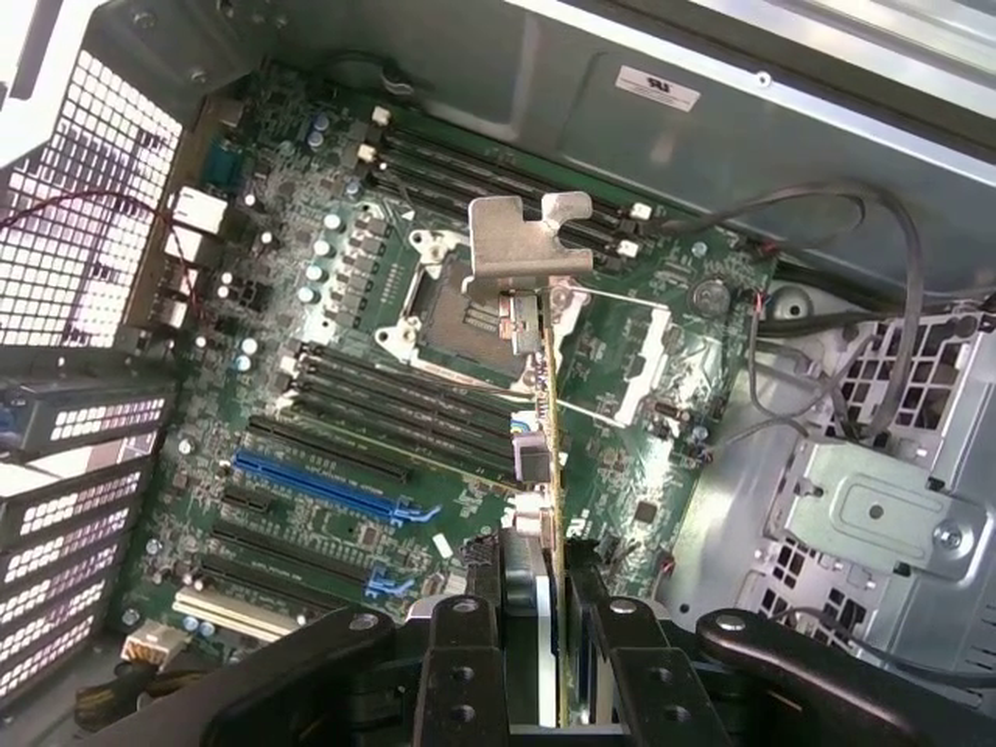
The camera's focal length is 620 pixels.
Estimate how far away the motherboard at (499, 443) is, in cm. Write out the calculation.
Physical span ≈ 28.9 cm
Opposite edges: (179, 336), (685, 506)
Span in the image = √((685 - 179)² + (506 - 336)²) = 534 px
Depth = focal length × physical span / span in the image = 620 × 28.9 / 534 = 33.6 cm
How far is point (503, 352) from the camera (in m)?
0.331
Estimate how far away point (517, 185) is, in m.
0.328
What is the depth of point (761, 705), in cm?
9.8
